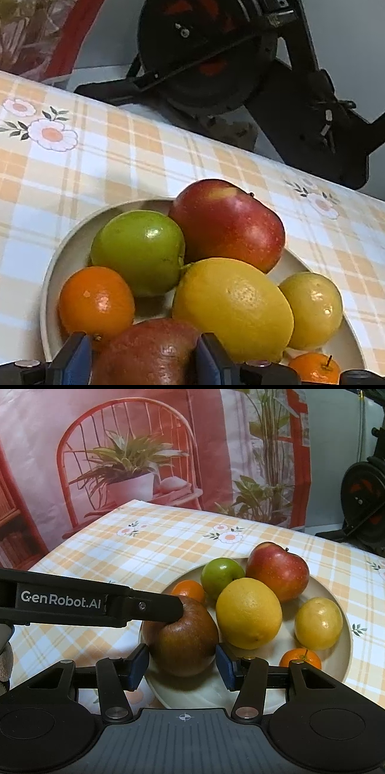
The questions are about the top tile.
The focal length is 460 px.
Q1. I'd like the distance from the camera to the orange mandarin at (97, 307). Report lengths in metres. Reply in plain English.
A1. Relative to the camera, the orange mandarin at (97, 307) sits at a depth of 0.199 metres.

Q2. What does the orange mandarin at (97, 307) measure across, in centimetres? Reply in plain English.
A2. Side to side, the width of the orange mandarin at (97, 307) is about 3.5 centimetres.

